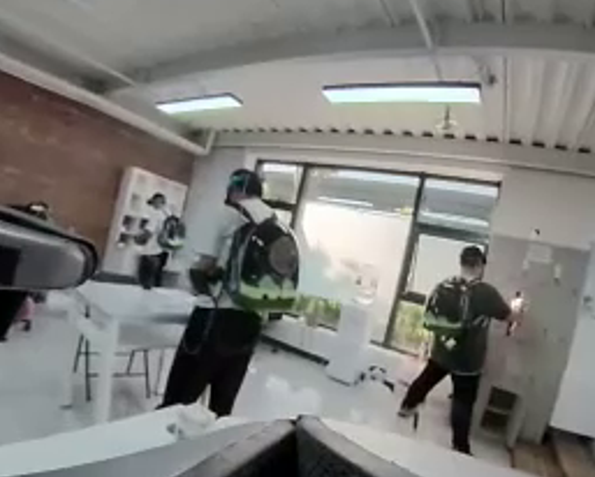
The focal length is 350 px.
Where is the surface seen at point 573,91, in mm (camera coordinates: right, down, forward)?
(2114, -1158, 2196)

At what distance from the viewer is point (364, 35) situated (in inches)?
89.56

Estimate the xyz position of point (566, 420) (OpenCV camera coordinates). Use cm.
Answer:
(239.2, 158.7, 242.5)

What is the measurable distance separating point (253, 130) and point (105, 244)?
267.6cm

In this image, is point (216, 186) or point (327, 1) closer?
point (327, 1)

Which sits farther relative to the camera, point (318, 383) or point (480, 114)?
point (318, 383)

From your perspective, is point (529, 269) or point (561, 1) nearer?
point (561, 1)

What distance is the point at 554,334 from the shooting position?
2.641 m

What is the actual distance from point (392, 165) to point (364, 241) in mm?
1030

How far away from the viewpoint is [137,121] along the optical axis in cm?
433.6

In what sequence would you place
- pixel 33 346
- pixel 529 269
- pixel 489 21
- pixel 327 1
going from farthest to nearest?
pixel 529 269, pixel 33 346, pixel 327 1, pixel 489 21

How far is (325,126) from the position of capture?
14.333ft

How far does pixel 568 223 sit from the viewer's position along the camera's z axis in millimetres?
3020

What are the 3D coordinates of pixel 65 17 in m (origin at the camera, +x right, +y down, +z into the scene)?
(-2.158, -2.101, 2.652)

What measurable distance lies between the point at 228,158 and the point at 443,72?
341.5 cm

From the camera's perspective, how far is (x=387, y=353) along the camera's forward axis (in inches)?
153.70

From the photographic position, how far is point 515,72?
7.473 ft

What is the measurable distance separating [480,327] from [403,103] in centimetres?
221.0

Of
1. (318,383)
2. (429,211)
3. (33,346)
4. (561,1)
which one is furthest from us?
(429,211)

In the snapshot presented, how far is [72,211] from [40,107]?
1.368m

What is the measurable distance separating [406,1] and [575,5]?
1.001 metres

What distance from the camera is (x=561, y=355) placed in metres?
2.573

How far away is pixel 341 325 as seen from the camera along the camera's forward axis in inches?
150.67
